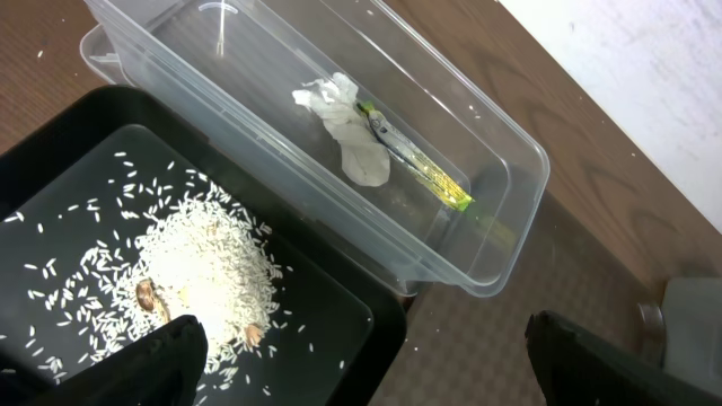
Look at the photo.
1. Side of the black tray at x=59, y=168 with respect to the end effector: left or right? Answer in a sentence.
The lateral correction needed for the black tray at x=59, y=168 is to the left.
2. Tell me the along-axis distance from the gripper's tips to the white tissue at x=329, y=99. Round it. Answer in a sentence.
Along where the gripper points, the separation between its tips and the white tissue at x=329, y=99 is 23 cm.
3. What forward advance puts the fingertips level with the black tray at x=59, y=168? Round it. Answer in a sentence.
Counting only the direction the gripper points, the black tray at x=59, y=168 is ahead of the jaw tips by 16 cm.
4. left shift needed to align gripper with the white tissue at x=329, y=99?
yes
